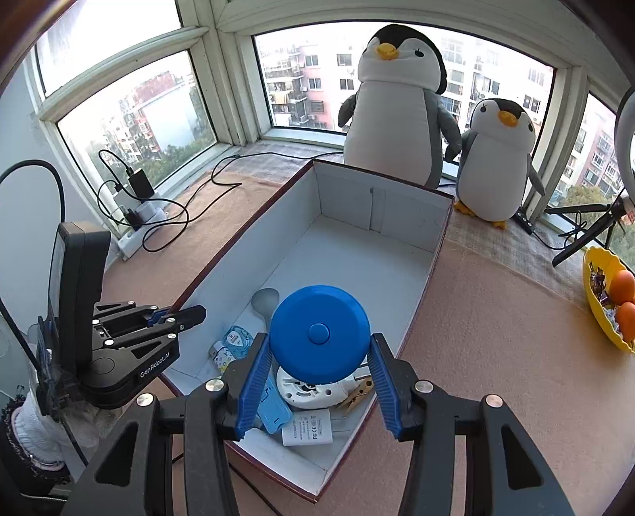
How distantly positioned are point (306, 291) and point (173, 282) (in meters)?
0.31

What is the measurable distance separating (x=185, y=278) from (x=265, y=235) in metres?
0.17

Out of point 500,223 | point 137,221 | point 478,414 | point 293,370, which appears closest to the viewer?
point 478,414

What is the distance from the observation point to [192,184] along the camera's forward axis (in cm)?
50.1

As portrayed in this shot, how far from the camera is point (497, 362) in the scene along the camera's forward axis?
8.69 inches

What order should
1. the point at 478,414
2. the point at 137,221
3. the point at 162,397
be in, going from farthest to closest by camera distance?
the point at 137,221 > the point at 162,397 > the point at 478,414

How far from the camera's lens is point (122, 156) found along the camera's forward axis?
1.219 feet

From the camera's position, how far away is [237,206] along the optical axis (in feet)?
1.40

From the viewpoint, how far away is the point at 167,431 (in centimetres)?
6.0

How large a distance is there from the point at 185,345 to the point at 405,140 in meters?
0.40

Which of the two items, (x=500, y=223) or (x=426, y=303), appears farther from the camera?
(x=500, y=223)

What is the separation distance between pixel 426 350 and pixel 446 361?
0.092 feet

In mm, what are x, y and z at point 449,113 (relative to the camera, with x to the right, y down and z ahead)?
(204, -250, 277)

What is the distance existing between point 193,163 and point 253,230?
0.44 m

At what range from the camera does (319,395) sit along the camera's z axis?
0.19 metres

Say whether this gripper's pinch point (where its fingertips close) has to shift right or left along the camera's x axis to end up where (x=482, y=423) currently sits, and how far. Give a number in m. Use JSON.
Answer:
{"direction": "right", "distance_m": 0.052}

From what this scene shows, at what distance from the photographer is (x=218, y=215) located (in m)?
0.42

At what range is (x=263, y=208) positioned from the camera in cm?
25.6

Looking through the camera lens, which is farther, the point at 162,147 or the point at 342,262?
the point at 162,147

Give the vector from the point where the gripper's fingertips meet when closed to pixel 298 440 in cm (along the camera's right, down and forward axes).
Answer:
(-1.9, 11.4, 5.7)

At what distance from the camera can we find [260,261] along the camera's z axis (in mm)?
290

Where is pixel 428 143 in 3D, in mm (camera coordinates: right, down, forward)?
(169, -202, 309)

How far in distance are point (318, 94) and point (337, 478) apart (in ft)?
2.25

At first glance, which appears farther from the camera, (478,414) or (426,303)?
(426,303)

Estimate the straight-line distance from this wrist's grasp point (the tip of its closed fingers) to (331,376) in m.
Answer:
0.03

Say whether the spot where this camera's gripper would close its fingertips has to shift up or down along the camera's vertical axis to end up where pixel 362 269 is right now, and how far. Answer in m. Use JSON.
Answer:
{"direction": "up", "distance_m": 0.044}

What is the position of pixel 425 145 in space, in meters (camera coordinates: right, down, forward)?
(0.164, -0.199, 0.311)
